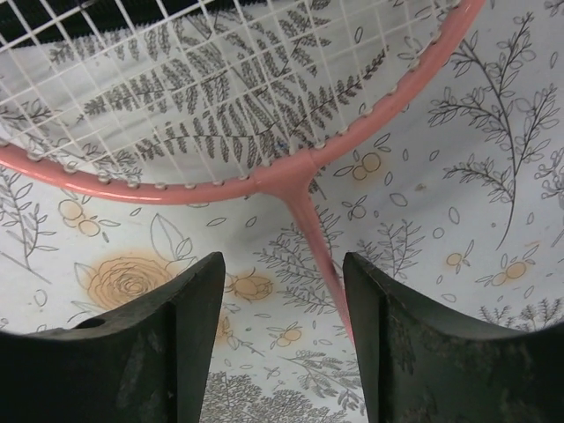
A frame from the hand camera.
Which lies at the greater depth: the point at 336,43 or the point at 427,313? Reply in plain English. Depth comparison of the point at 336,43 and the point at 427,313: the farther is the point at 336,43.
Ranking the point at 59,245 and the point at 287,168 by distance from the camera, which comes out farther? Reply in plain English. Of the point at 59,245 and the point at 287,168, the one sitting further away is the point at 59,245.
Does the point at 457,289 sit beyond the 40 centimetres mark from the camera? No.
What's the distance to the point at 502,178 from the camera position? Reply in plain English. The depth at the point at 502,178 is 15.7 centimetres.
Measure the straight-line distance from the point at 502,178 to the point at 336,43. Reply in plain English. The point at 336,43 lies at a distance from the point at 502,178 of about 10.0 centimetres.
